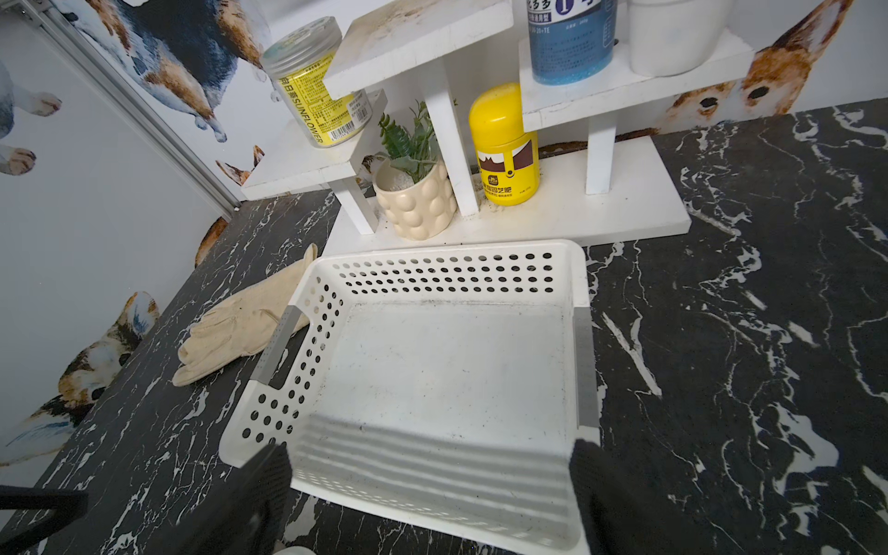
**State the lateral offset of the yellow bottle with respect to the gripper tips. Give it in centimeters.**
8.1 cm to the right to line up with the yellow bottle.

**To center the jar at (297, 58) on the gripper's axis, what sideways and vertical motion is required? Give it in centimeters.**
It needs 12.8 cm to the left and 13.2 cm up.

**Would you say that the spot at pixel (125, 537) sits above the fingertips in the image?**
No.

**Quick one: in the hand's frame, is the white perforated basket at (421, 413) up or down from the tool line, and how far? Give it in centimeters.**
For the arm to point straight at the white perforated basket at (421, 413), its up/down shift in the gripper's frame is 16.0 cm down.

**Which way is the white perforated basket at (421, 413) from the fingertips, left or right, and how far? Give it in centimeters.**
1.2 cm to the left, roughly.

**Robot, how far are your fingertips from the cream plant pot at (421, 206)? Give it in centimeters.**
About 32.2 cm straight-line.

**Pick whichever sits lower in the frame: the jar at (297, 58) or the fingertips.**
In the frame, the fingertips appear lower than the jar at (297, 58).

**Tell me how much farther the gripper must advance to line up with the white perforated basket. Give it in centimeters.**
16.0 cm or so.

